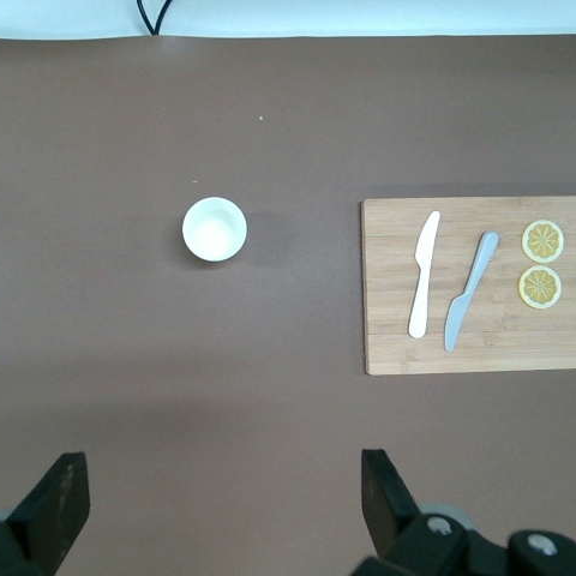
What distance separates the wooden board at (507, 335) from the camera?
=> That's 63.0 centimetres.
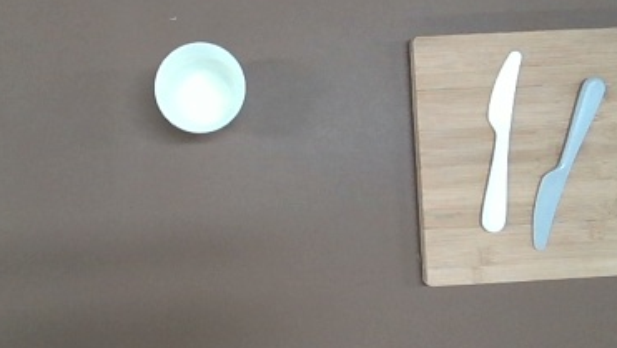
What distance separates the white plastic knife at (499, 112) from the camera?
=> That's 61.3 centimetres.
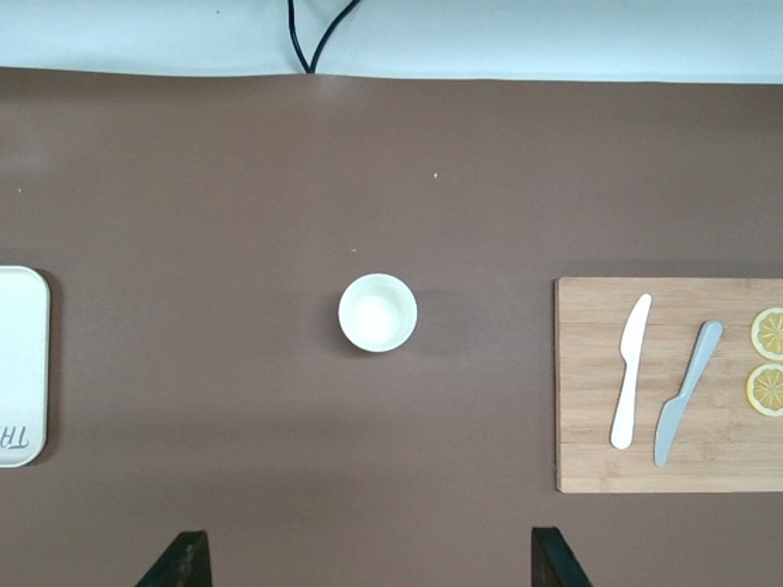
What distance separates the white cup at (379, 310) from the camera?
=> That's 55.6 centimetres.
